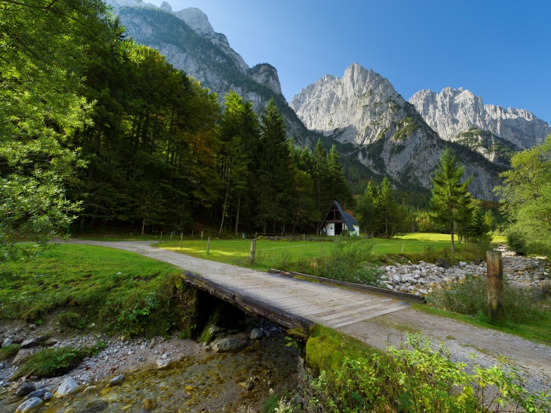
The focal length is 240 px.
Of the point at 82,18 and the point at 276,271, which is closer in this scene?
the point at 82,18

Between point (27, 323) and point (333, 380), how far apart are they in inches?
351

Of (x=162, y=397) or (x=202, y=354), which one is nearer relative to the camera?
(x=162, y=397)

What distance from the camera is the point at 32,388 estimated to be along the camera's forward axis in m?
5.10

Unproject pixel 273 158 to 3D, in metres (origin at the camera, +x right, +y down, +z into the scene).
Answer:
(-0.25, -7.44, 37.80)

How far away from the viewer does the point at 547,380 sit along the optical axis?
2.78 metres

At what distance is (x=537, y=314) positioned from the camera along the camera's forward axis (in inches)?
248

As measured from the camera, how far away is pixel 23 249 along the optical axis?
5.24 m

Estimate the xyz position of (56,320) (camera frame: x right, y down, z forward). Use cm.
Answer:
(-627, 327, 728)

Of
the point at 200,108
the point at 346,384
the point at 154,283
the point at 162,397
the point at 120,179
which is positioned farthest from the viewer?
the point at 200,108

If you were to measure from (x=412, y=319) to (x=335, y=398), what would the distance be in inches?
124

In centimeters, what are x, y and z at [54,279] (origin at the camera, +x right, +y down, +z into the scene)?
(-739, 246, 850)

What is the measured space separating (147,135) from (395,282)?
2865 centimetres

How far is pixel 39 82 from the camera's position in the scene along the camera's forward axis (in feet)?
17.6

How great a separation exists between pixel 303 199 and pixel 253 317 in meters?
32.5

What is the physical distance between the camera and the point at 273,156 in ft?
124

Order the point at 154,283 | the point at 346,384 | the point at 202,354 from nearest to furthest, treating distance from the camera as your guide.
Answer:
the point at 346,384
the point at 202,354
the point at 154,283

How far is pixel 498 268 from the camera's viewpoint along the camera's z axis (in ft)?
16.3

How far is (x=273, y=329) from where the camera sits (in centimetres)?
818

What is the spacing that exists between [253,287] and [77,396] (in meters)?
4.32

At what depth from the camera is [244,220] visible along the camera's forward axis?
36712mm

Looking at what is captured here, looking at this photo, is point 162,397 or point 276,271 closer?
point 162,397

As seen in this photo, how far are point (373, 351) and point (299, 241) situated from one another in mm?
25485
